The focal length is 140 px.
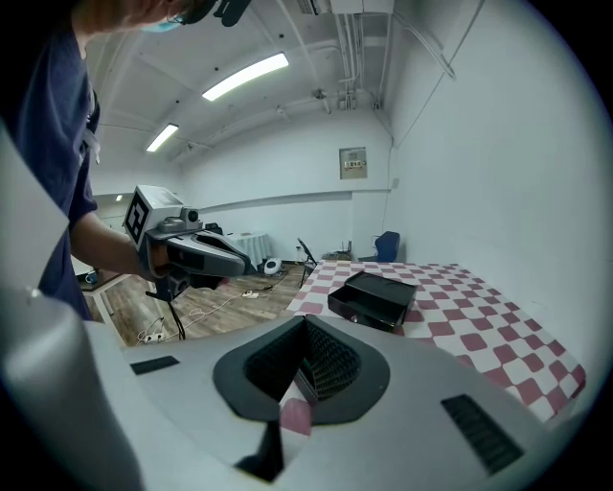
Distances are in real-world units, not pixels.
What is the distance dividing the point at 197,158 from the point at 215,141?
3.191 ft

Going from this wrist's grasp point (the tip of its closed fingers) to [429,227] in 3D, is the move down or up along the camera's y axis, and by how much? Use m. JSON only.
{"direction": "up", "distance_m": 0.224}

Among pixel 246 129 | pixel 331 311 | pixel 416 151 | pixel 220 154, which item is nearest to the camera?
pixel 331 311

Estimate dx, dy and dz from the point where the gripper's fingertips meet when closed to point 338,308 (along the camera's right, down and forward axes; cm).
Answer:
(11.7, 16.0, 35.5)

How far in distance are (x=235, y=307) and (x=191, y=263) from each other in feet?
6.297

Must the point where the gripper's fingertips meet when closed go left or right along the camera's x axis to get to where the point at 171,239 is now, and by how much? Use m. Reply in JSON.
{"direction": "left", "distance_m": 0.164}

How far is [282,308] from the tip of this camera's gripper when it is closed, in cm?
179.0

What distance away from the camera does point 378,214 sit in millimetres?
2350

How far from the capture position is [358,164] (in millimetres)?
2247

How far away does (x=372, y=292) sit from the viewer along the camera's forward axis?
0.471 meters

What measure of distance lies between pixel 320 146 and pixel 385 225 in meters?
1.842

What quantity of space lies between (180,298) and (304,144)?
3.414m

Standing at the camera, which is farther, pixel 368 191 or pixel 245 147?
pixel 245 147

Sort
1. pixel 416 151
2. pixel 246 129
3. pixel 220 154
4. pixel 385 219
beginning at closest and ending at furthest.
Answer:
pixel 416 151
pixel 385 219
pixel 246 129
pixel 220 154

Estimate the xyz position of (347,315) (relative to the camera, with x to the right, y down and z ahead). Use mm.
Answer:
(135, 231, 437)

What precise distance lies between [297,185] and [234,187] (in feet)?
5.210

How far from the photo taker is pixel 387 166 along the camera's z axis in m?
2.094

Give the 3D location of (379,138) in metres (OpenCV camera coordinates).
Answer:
(1.269, -1.837, 2.001)

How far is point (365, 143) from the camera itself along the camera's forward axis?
82.84 inches

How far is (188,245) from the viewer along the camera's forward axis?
0.491 feet

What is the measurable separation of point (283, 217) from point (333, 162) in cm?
142.8

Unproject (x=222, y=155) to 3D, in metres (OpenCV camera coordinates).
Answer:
(-2.056, -2.212, 2.957)

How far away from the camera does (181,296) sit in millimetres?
1821

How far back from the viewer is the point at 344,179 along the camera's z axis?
2.382 meters

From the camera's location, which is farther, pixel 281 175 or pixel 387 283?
pixel 281 175

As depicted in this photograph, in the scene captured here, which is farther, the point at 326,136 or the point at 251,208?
the point at 251,208

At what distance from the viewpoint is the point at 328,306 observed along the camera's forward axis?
0.504 m
